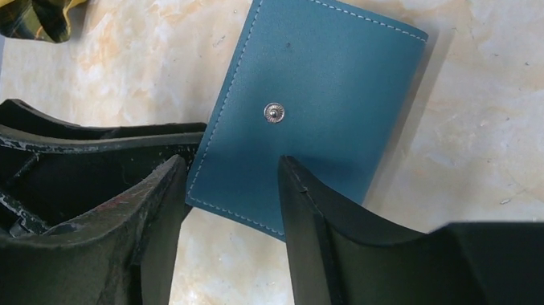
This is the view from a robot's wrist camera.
How far is the blue cover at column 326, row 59 in front of your fingers, counting only the gripper's forward direction? Use a full sentence.
Projected onto the approach axis, the distance from the fingertips to the blue cover comes to 0.027 meters.

Tell me whether the blue cover is left or right of the end effector. Use a full sentence.
To reach the blue cover, the hand has to go right.

